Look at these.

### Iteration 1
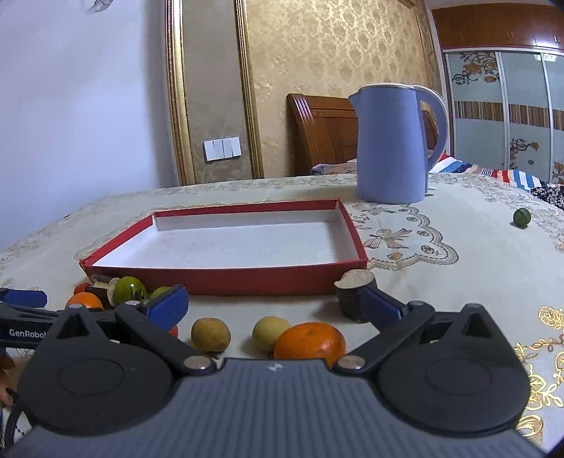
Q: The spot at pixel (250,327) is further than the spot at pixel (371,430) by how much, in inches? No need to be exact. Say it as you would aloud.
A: seven inches
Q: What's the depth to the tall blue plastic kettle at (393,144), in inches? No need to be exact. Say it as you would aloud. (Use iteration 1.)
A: seventeen inches
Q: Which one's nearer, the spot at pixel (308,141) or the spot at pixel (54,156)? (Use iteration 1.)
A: the spot at pixel (54,156)

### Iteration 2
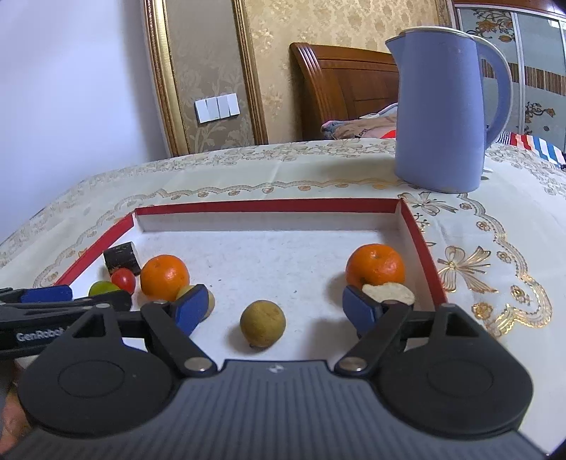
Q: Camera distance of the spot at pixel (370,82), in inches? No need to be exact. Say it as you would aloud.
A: fifty inches
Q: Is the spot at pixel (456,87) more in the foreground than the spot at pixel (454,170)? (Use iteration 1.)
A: nope
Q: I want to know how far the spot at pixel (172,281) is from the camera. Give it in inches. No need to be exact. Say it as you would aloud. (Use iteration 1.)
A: ten inches
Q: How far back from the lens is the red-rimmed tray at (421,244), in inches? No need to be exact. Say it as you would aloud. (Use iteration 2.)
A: seven inches
